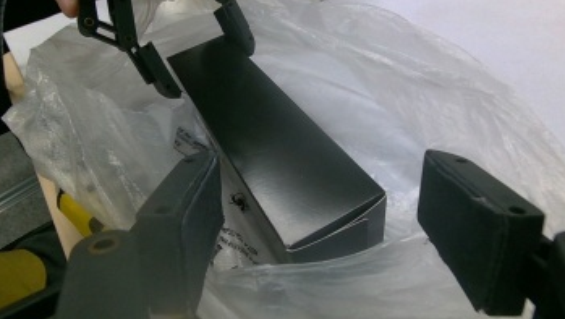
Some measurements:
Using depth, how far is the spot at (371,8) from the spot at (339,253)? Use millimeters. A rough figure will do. 307 mm
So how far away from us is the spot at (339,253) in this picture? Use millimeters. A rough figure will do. 150 mm
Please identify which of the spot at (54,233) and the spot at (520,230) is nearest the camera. the spot at (520,230)
